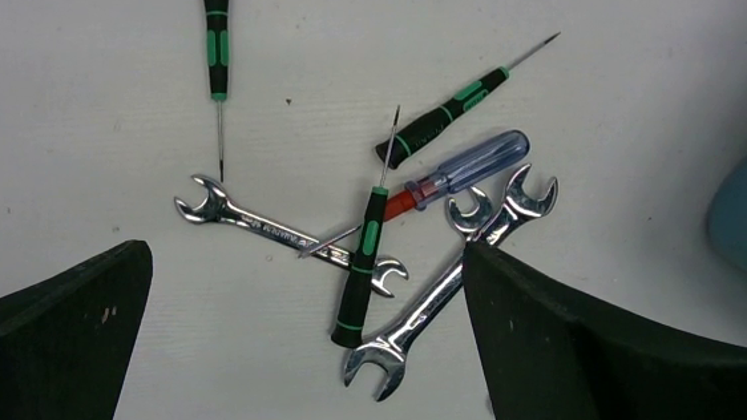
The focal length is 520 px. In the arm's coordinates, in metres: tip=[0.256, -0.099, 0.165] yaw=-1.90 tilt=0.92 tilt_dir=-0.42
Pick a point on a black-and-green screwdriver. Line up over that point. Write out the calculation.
Black-and-green screwdriver: at (346, 334)
Going straight down, the gripper lands at: (282, 231)
Offset right in the image ≈ 0.037 m
Offset up in the image ≈ -0.061 m
Image right, in the arm's axes = (cos(yaw), sin(yaw)) = (cos(-1.90), sin(-1.90)) = (-0.323, -0.946)
Image up, in the arm's axes = (-sin(yaw), cos(yaw)) = (0.946, -0.323)
Move = offset right × image right + offset up × image up = 0.037 × (-0.323, -0.946) + (-0.061) × (0.946, -0.323) = (-0.070, -0.015) m
New position = tip + move = (0.256, -0.099) + (-0.070, -0.015) = (0.186, -0.114) m
Length of the move = √((-0.070)² + (-0.015)²) = 0.072 m
Lined up before moving (within 0.02 m)? 0.072 ≥ 0.02, so no
